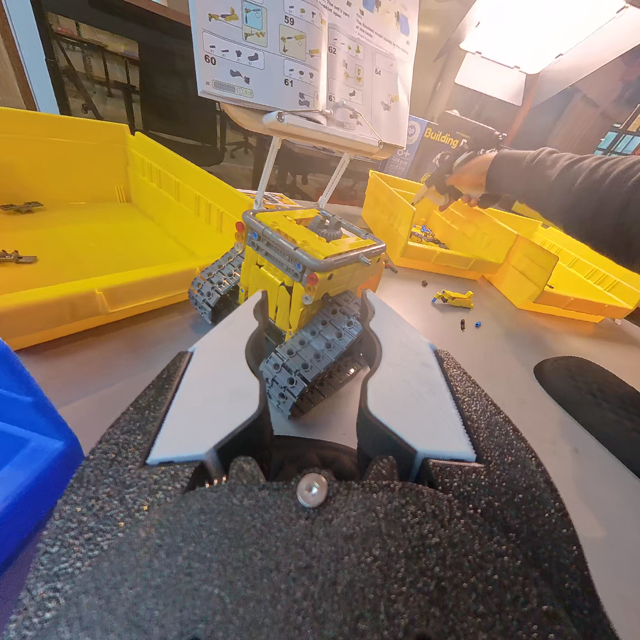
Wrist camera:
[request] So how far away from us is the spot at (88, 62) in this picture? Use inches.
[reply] 113.8
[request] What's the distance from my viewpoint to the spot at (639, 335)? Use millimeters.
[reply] 521
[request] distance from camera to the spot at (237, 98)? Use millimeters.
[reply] 334
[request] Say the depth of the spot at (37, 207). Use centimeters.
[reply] 33.1
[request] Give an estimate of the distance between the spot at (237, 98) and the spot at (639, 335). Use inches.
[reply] 31.8
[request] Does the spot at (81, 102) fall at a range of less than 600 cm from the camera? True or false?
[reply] True
